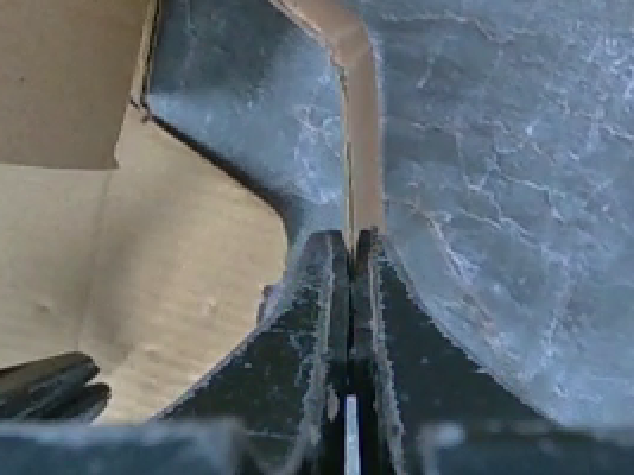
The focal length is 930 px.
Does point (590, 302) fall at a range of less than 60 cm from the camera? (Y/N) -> Y
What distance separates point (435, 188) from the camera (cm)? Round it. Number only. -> 22
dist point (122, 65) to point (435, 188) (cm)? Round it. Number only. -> 8
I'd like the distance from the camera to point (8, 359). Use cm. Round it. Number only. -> 24
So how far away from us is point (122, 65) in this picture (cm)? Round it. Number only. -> 20
